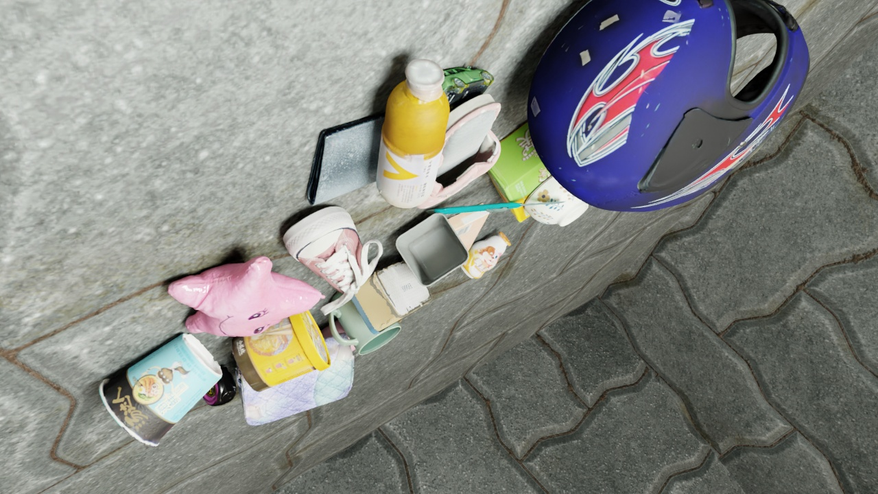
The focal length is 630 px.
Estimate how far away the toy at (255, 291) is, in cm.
77.0
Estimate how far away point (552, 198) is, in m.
0.98
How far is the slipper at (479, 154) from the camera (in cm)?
80.3
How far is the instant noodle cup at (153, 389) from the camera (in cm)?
83.0
